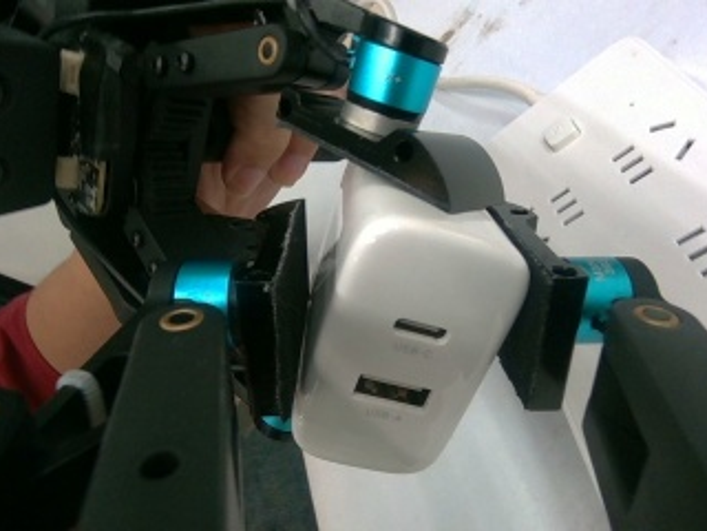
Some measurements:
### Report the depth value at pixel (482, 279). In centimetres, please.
7

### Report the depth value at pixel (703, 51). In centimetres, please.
20

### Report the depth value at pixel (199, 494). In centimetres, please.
4

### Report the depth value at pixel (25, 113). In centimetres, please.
12

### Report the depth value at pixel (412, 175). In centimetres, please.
8

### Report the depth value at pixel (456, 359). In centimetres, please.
8

